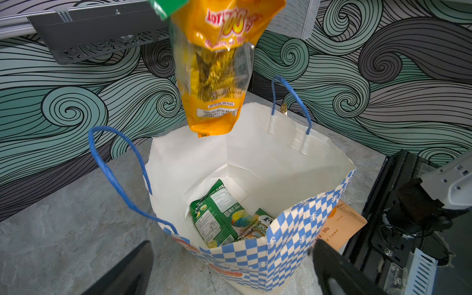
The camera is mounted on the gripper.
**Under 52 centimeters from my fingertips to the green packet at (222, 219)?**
yes

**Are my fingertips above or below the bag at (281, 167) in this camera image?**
In the camera image, the fingertips are below the bag at (281, 167).

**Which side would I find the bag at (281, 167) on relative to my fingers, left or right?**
right

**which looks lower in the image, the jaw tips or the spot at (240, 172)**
In the image, the jaw tips appear lower than the spot at (240, 172).

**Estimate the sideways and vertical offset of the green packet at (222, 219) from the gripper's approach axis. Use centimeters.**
The gripper should go 2.2 centimeters left and 24.3 centimeters down.

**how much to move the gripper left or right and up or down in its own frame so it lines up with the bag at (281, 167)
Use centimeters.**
To center the bag at (281, 167) on the tool axis, the gripper moves 11.7 centimeters right and 11.6 centimeters down.

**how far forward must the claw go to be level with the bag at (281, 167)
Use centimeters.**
It's 26.7 centimeters.

